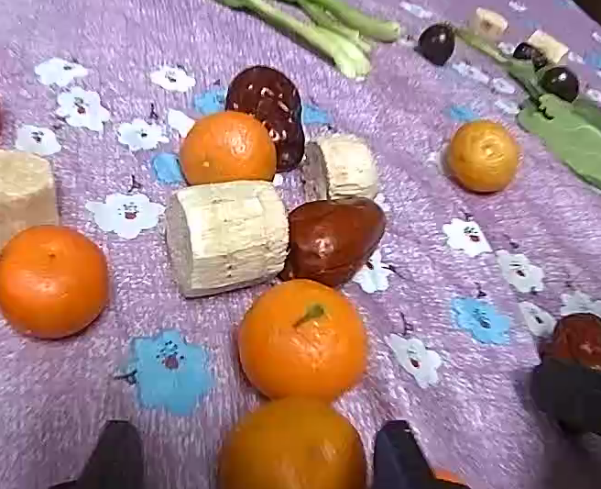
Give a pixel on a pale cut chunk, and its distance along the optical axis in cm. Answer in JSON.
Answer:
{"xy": [6, 198], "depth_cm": 15.4}

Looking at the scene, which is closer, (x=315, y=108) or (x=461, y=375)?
(x=461, y=375)

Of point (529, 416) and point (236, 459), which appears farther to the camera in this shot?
point (529, 416)

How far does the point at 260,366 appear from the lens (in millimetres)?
146

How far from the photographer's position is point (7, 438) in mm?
129

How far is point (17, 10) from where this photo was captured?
10.80 inches

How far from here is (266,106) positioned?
0.216m

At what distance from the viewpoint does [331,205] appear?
18.3cm

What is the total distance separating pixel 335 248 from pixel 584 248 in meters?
0.156

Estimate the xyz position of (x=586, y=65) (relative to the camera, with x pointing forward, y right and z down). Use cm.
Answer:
(45.0, 26.2, -16.6)

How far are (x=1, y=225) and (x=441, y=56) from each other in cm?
28.0

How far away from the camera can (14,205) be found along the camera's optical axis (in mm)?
156

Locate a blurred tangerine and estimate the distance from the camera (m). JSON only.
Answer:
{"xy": [290, 469], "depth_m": 0.117}

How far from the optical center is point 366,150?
20.9cm

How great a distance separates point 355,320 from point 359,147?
7.9 cm

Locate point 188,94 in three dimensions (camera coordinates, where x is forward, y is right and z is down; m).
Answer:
(0.248, -0.050, -0.069)

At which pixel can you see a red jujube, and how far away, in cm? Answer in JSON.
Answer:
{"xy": [582, 343], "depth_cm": 18.3}

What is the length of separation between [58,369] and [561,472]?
16.4 cm

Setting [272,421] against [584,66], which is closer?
[272,421]

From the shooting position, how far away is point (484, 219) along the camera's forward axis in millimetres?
248
